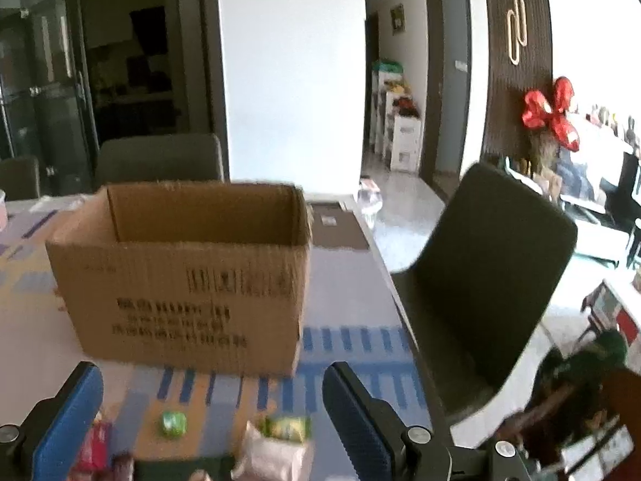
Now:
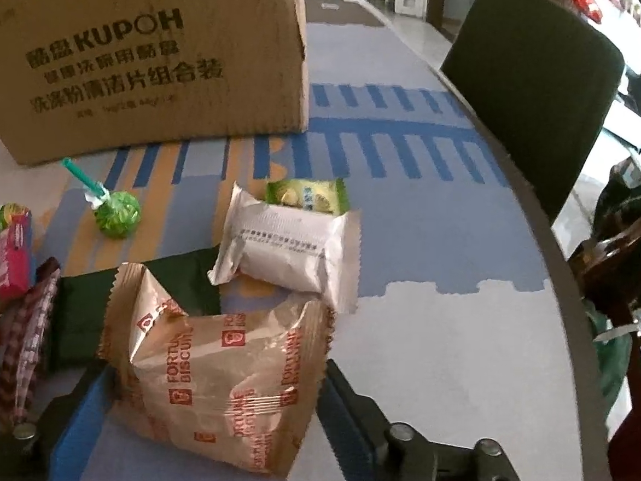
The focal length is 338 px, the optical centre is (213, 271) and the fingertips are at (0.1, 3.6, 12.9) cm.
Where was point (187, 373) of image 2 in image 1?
out of view
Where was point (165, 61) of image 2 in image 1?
[213, 332]
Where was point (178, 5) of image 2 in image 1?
[228, 305]
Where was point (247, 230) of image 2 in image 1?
[253, 454]
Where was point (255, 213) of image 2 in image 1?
[258, 444]
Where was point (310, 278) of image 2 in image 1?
[282, 479]
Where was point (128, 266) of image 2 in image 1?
[197, 473]
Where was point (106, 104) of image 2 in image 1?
[166, 344]
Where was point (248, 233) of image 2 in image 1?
[253, 456]
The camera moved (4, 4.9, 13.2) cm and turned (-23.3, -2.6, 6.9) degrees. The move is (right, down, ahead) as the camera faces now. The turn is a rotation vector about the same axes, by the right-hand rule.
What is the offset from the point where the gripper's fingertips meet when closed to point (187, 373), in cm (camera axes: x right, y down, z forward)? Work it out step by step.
Match in image 1: out of view, so can't triangulate
Depth by eye ≈ 9.5 cm
Right of the camera = (x − centre x) × depth ÷ focal length = (187 − 213) × 9.5 ÷ 338 = -0.7 cm
Down from the camera = (y − centre y) × depth ÷ focal length = (373 − 271) × 9.5 ÷ 338 = 2.9 cm
From the fingertips = (right, down, depth) − fingertips = (-0.7, 2.9, 9.5) − (0.1, 3.6, 12.9) = (-0.8, -0.7, -3.4) cm
Would the fingertips close on that exact spot? maybe
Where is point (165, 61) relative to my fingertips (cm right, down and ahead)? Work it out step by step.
Match in image 1: (213, 332)
Lens distortion: too large to triangulate
Depth by eye ≈ 16.1 cm
Right of the camera ≈ -2.6 cm
Down from the camera ≈ -11.7 cm
From the fingertips = (right, down, depth) − fingertips = (-2.6, -11.7, 16.1) − (0.1, 3.6, 12.9) = (-2.7, -15.3, 3.2) cm
Would the fingertips close on that exact spot? no
